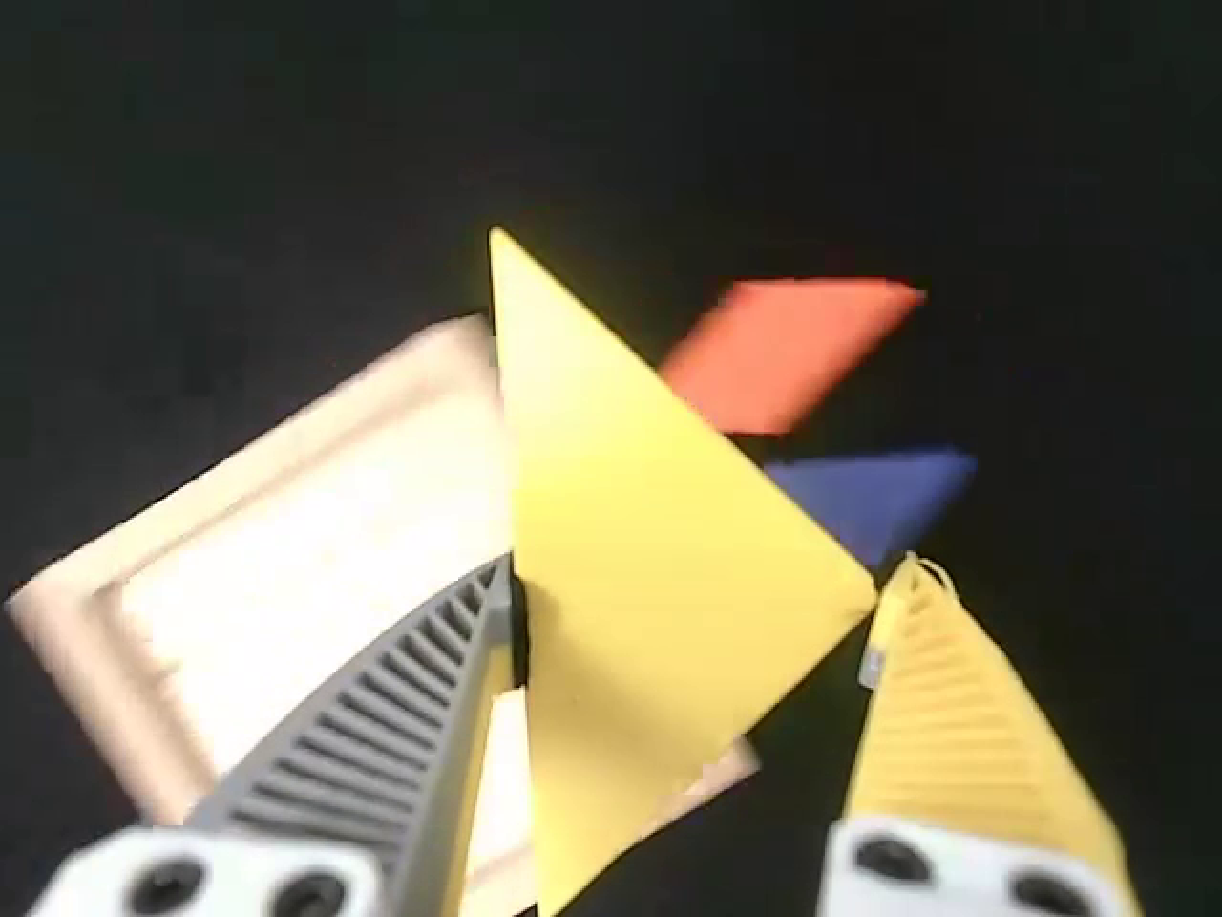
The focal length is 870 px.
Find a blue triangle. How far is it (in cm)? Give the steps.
Position in the image: (875, 501)
Edge pixels: (869, 457), (877, 565)
Size in pixels = √((877 − 869)² + (565 − 457)²) = 108 px
Real size ≈ 2.5 cm
Distance = focal length × real size ÷ size in pixels = 870 × 2.5 ÷ 108 = 20.1 cm
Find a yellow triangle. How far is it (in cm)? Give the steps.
Position in the image: (690, 593)
Edge pixels: (518, 574), (842, 549)
Size in pixels = √((842 − 518)² + (574 − 549)²) = 325 px
Real size ≈ 4.5 cm
Distance = focal length × real size ÷ size in pixels = 870 × 4.5 ÷ 325 = 12.0 cm
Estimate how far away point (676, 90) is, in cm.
20.4
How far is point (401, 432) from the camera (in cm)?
20.1
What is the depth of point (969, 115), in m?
0.204
